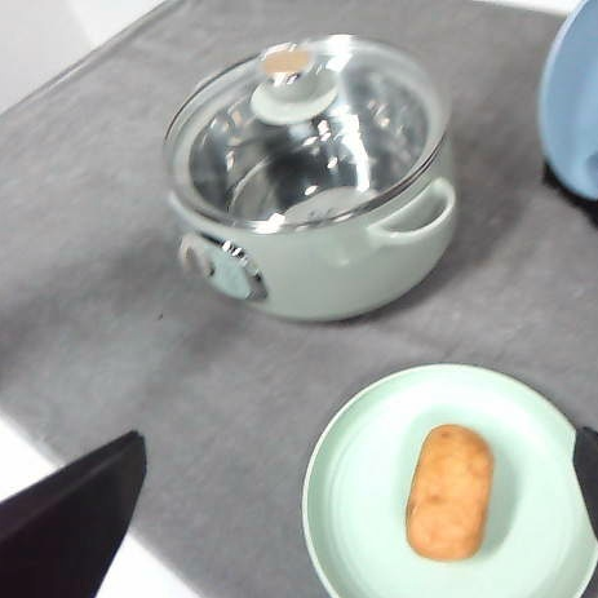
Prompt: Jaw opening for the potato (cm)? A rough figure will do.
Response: 5 cm.

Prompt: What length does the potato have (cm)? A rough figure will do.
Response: 9 cm.

